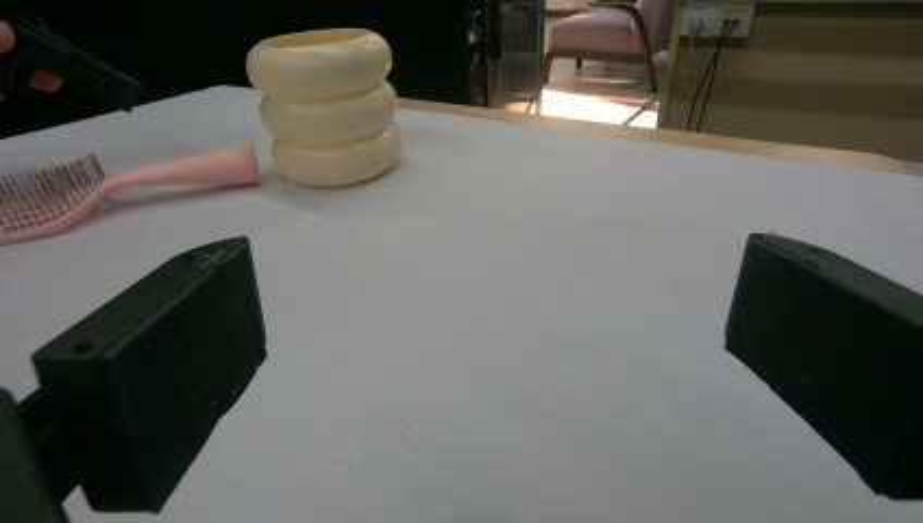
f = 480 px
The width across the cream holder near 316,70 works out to 0.099 metres.
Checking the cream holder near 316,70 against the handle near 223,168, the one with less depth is the cream holder.
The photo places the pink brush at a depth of 0.343 metres.
